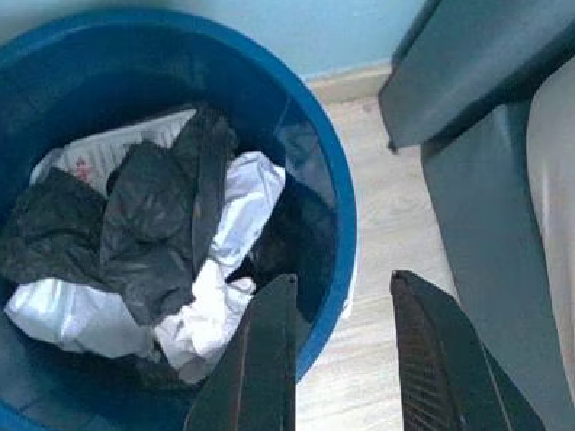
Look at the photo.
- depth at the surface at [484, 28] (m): 0.46
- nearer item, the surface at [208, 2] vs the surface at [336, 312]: surface at [336, 312]
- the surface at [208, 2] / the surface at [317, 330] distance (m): 0.27
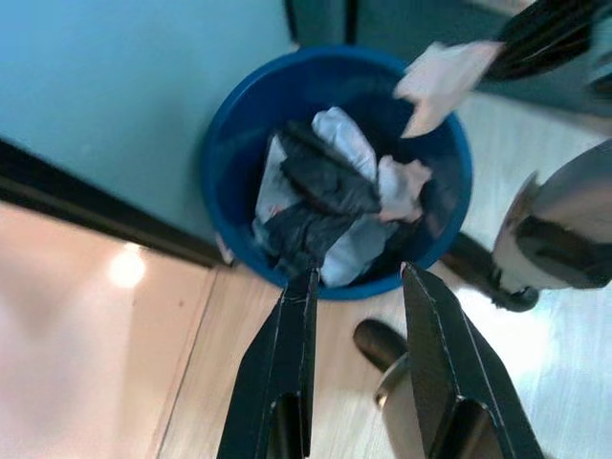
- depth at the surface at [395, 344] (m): 0.56
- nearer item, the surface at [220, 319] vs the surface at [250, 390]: surface at [250, 390]
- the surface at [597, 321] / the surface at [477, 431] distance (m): 0.69
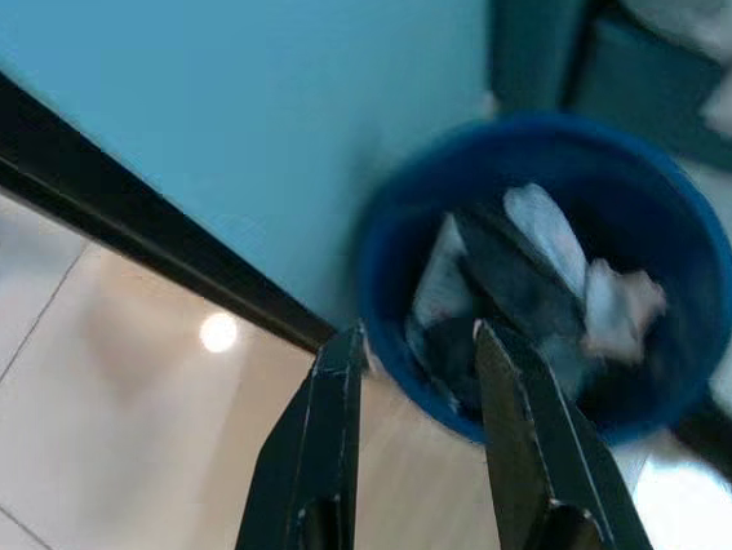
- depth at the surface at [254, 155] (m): 0.31
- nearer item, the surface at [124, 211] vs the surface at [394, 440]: surface at [124, 211]
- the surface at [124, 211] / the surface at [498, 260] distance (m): 0.37
